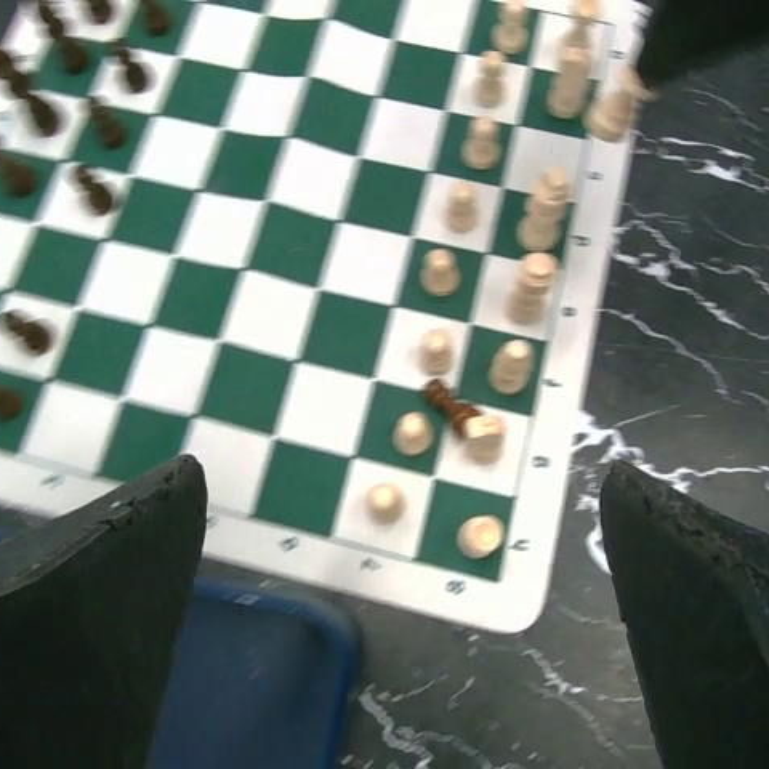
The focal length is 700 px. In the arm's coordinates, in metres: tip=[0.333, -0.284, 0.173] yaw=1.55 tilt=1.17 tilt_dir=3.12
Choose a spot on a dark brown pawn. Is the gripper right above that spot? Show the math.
Dark brown pawn: at (31, 332)
Where the gripper would land: (404, 535)
Error right in the image ≈ -0.169 m
Error up in the image ≈ 0.089 m
Image right, in the arm's axes = (cos(yaw), sin(yaw)) = (cos(1.55), sin(1.55)) = (0.021, 1.000)
Image up, in the arm's axes = (-sin(yaw), cos(yaw)) = (-1.000, 0.021)
Move = error right × image right + error up × image up = -0.169 × (0.021, 1.000) + 0.089 × (-1.000, 0.021) = (-0.093, -0.167) m
Target = tip + move = (0.333, -0.284) + (-0.093, -0.167) = (0.240, -0.451) m
Length of the move = √((-0.093)² + (-0.167)²) = 0.191 m
Lined up (within 0.02 m)? 0.191 ≥ 0.02, so no
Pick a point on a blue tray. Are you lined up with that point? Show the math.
Blue tray: at (266, 644)
Where the gripper would land: (404, 535)
Error right in the image ≈ -0.057 m
Error up in the image ≈ -0.045 m
Image right, in the arm's axes = (cos(yaw), sin(yaw)) = (cos(1.55), sin(1.55)) = (0.021, 1.000)
Image up, in the arm's axes = (-sin(yaw), cos(yaw)) = (-1.000, 0.021)
Move = error right × image right + error up × image up = -0.057 × (0.021, 1.000) + (-0.045) × (-1.000, 0.021) = (0.044, -0.058) m
Target = tip + move = (0.333, -0.284) + (0.044, -0.058) = (0.377, -0.342) m
Length of the move = √(0.044² + (-0.058)²) = 0.073 m
Lined up (within 0.02 m)? 0.073 ≥ 0.02, so no
